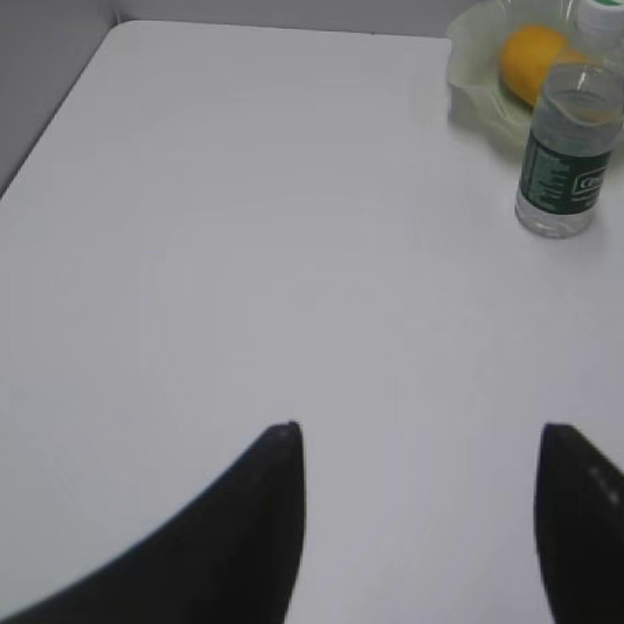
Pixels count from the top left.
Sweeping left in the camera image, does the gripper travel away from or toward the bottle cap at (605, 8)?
away from
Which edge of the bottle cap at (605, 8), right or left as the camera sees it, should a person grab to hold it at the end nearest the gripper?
left
